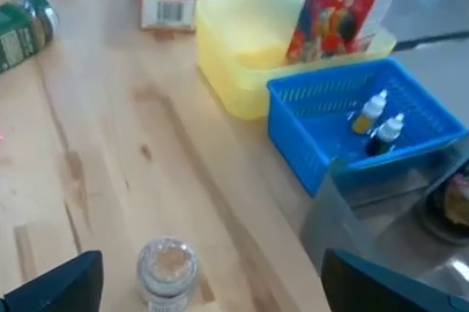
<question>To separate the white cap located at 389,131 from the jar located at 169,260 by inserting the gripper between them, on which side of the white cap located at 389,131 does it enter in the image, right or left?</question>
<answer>left</answer>
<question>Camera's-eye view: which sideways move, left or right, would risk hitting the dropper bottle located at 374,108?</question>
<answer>right</answer>
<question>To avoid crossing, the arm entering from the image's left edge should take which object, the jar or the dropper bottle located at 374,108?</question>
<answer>the jar</answer>
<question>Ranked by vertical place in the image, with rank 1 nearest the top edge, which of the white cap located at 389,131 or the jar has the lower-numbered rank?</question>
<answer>the white cap</answer>
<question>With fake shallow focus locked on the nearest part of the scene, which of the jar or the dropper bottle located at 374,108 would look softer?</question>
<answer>the dropper bottle</answer>
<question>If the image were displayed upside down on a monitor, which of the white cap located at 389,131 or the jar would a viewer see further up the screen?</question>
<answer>the jar</answer>
